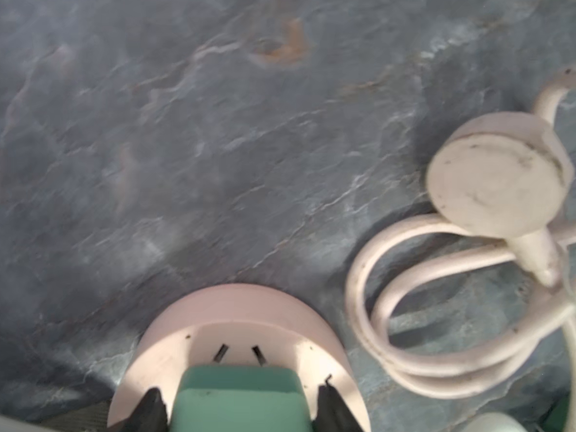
Is pixel [263, 184] at less than 21 cm from the camera? (yes/no)
=> yes
quick q: pixel [91, 72] farther from cam than pixel [568, 30]? (yes/no)
=> no
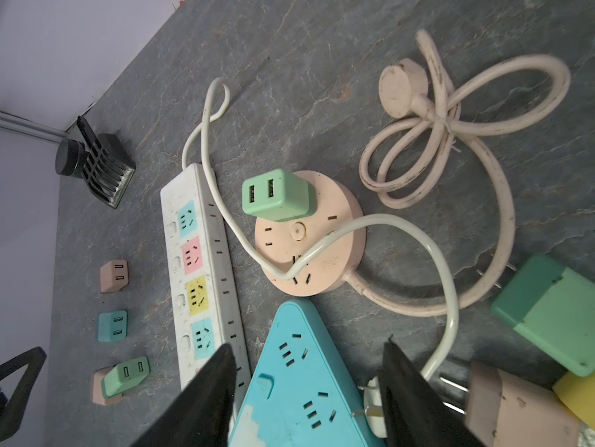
Is pixel [42, 159] at less than 27 cm from the camera? (yes/no)
=> no
quick q: pixel [145, 365] farther from cam than pixel [545, 284]? (yes/no)
=> yes
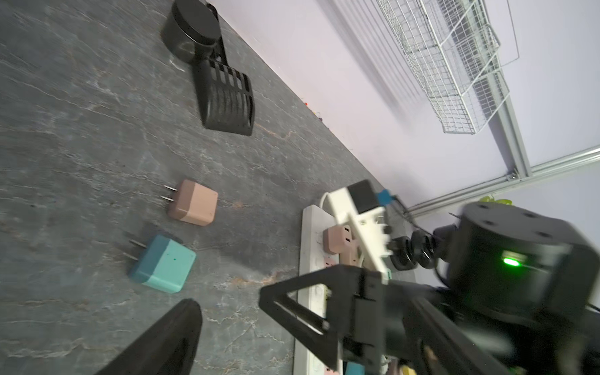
Is pixel [462, 222] at less than 10 cm from the camera? (yes/no)
=> no
quick q: pixel [211, 334] farther from cam than pixel [88, 205]? (yes/no)
=> yes
